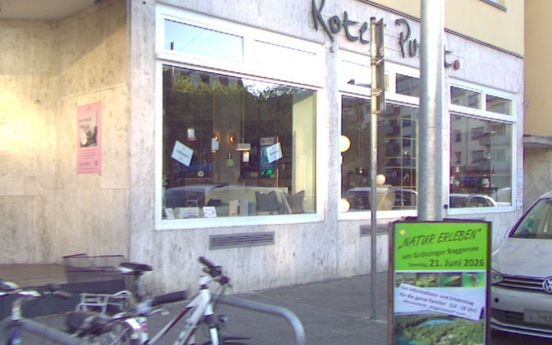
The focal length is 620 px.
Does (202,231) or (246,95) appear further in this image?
(246,95)

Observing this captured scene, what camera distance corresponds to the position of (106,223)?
7.25m

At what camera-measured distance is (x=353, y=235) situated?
400 inches

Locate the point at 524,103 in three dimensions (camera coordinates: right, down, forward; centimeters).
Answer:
(558, -150, 1535)

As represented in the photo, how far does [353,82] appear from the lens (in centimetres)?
1034

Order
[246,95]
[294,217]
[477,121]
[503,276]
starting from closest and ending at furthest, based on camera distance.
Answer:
[503,276] → [294,217] → [477,121] → [246,95]

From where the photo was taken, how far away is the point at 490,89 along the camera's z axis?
1404cm

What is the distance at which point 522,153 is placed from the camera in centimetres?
1761

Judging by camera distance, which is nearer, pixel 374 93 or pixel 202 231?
pixel 374 93

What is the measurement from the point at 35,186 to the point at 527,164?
44.8 feet

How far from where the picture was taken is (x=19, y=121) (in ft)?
26.2

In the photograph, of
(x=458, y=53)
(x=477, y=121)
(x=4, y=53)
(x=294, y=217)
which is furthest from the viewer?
(x=477, y=121)

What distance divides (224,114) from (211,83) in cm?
86

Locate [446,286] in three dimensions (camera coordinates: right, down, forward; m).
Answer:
(2.41, 1.60, 9.50)

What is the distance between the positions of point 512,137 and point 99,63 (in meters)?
10.8

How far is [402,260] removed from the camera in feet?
13.6

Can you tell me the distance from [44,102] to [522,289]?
603 cm

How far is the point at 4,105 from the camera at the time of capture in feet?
26.0

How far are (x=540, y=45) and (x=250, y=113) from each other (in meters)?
8.13

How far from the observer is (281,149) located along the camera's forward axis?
8983 millimetres

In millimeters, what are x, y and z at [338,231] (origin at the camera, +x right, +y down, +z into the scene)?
(938, 889, 9926)

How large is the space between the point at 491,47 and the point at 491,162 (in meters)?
2.84

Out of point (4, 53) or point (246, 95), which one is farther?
point (246, 95)
